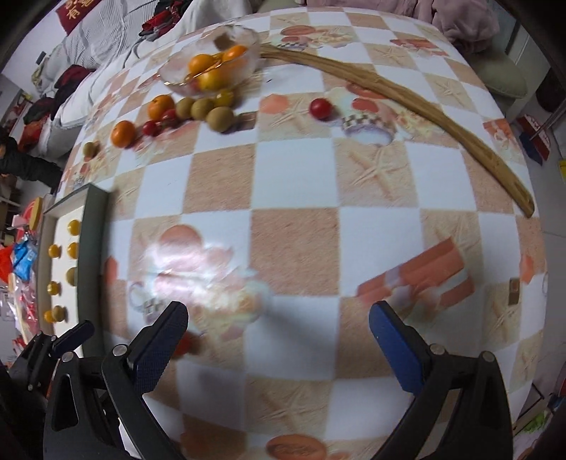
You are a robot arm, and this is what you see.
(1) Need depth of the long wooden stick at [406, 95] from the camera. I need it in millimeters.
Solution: 150 millimeters
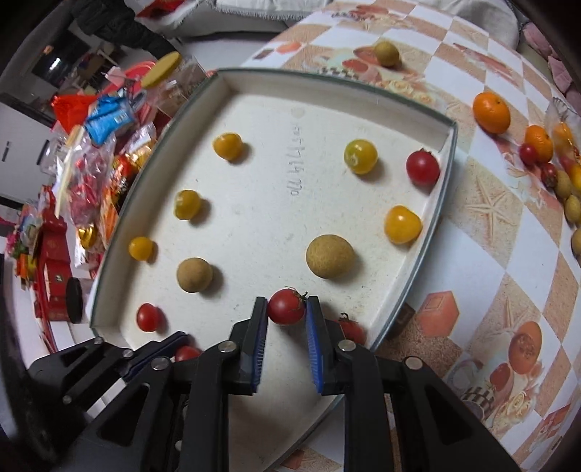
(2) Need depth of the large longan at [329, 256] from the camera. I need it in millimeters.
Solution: 113 millimeters
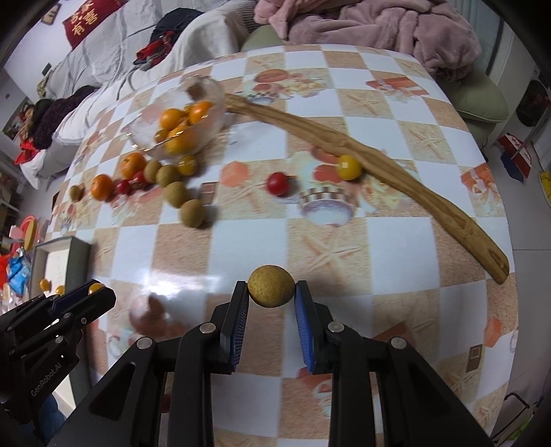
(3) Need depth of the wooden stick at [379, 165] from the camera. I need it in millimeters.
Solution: 165 millimeters
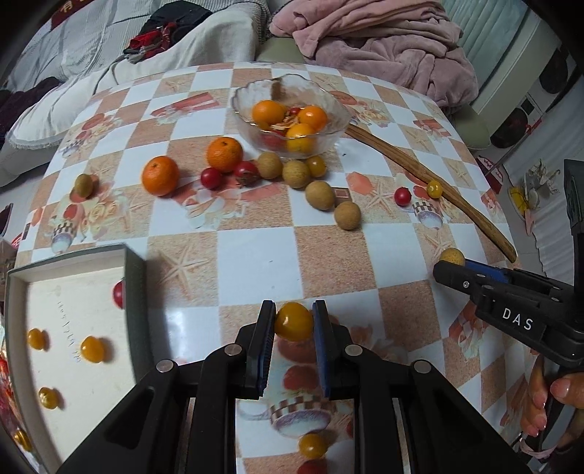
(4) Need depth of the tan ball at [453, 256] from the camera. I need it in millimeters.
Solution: 153 millimeters
